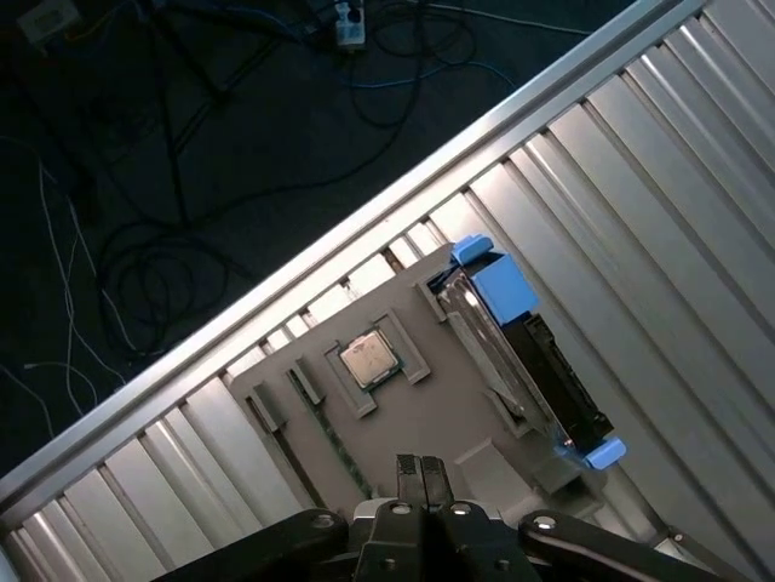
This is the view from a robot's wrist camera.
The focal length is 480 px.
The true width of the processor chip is 0.034 meters.
